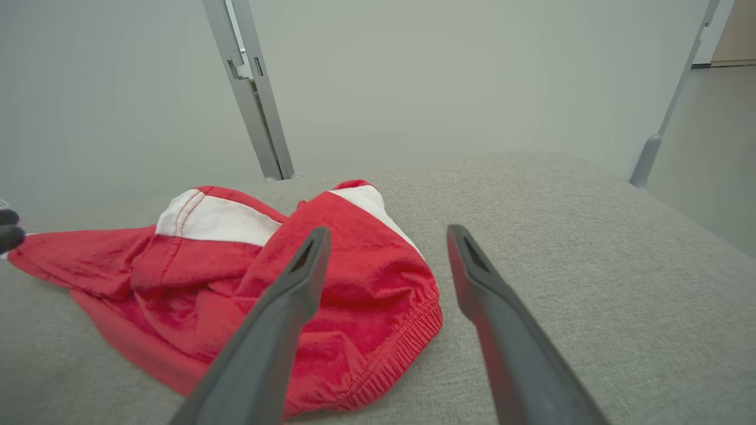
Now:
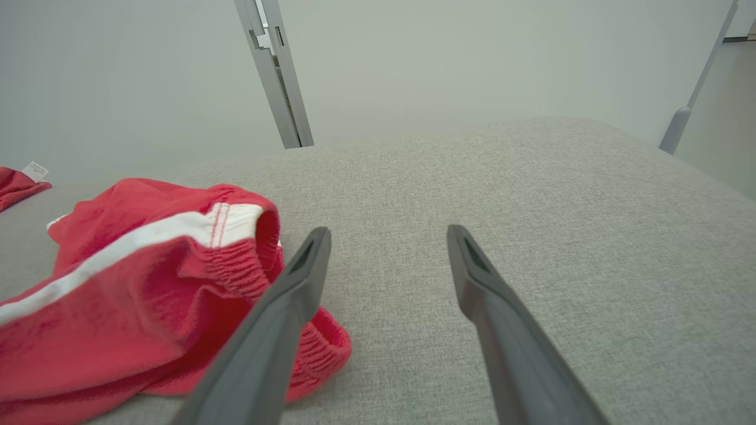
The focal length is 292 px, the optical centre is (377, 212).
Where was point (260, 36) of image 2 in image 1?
[239, 67]
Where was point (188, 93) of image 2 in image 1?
[164, 120]
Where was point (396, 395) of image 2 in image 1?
out of view
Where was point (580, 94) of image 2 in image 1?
[555, 123]
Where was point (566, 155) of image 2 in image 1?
[540, 195]
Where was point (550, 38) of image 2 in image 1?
[524, 71]
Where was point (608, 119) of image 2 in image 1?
[582, 147]
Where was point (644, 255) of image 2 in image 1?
[618, 310]
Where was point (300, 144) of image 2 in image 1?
[280, 172]
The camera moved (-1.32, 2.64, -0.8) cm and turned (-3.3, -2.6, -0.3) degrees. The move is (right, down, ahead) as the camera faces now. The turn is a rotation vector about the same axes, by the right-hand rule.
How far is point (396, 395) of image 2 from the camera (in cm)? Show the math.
Match in image 1: out of view, so can't triangulate
Estimated depth ≈ 15.0 cm
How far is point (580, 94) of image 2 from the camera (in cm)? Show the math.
Match in image 1: (555, 123)
Lens distortion: small
Without the rotation = (555, 123) rotated by (3.3, 2.6, 0.3) degrees = (578, 102)
Shift in y = 102 - 94 = 8 px, too small to triangulate
Estimated depth ≈ 68.2 cm
